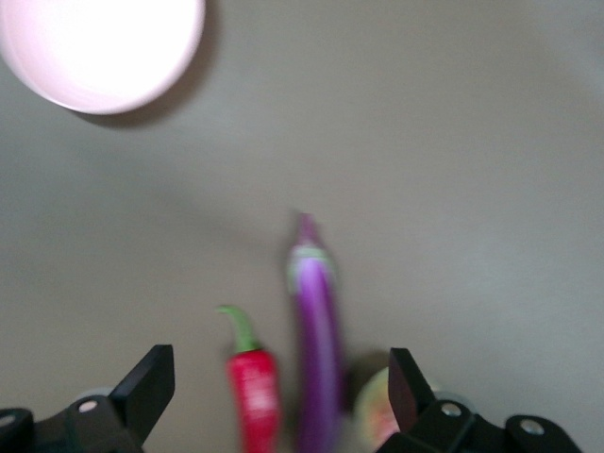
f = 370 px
Operator: The pink plate at column 101, row 57 is where the purple eggplant at column 311, row 278 has to end up. Which way does it move, left or right?
Robot: left
Operator: Tell me if the purple eggplant at column 311, row 278 is up or down from the pink plate at column 101, row 57 in this photo.
Robot: down
